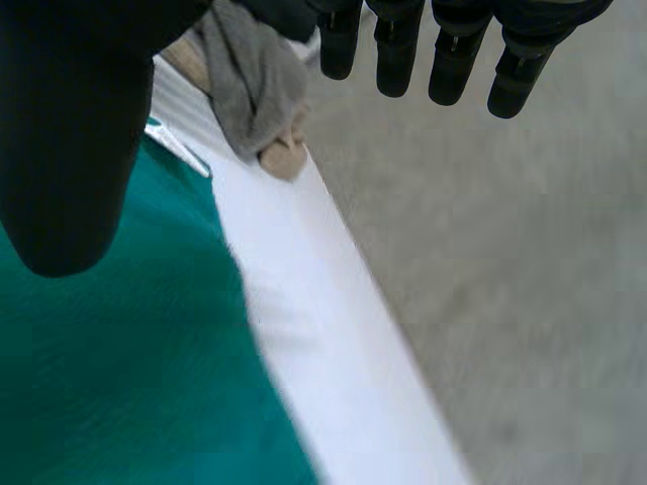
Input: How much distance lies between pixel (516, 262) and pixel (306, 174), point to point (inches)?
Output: 13.7in.
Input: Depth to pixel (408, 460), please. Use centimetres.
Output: 38.9cm.
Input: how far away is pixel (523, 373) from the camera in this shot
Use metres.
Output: 0.525m.
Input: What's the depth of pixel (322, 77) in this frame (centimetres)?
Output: 83.8cm.
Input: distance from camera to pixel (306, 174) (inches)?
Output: 26.4in.
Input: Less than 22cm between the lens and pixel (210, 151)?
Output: Nope.
